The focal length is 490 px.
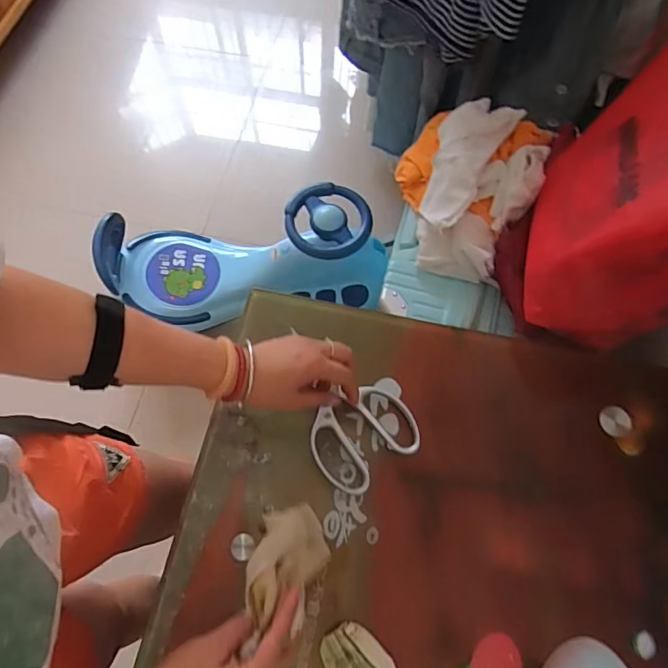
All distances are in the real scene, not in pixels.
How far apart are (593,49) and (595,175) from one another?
0.320 m

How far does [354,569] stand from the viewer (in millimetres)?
506

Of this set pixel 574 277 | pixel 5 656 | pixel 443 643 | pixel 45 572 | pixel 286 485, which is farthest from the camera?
pixel 286 485

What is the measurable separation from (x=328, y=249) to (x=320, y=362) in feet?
2.039

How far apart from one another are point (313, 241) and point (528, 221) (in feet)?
1.775

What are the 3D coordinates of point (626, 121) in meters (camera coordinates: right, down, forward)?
(0.312, -0.227, 0.522)

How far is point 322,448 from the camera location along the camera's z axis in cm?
54.7

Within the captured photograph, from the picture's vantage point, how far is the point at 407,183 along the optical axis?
747 mm

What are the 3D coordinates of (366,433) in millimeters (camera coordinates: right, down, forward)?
(37, 114, 559)

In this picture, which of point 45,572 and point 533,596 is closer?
point 45,572

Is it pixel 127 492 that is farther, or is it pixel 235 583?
pixel 127 492

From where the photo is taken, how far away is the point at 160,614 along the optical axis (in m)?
0.490

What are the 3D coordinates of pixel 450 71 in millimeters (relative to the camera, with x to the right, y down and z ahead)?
(211, -475, 884)

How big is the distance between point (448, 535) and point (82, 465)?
39.2cm

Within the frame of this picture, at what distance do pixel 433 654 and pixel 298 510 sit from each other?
189mm

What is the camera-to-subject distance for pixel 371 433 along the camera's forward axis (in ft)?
1.825

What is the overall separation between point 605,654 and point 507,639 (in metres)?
0.094

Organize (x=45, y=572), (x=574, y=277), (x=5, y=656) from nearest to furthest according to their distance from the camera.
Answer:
1. (x=5, y=656)
2. (x=45, y=572)
3. (x=574, y=277)

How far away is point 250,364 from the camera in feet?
1.504

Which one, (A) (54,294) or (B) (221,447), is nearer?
(A) (54,294)

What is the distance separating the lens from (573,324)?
563mm

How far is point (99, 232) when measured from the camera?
3.490 ft

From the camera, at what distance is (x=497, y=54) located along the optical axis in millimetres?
830
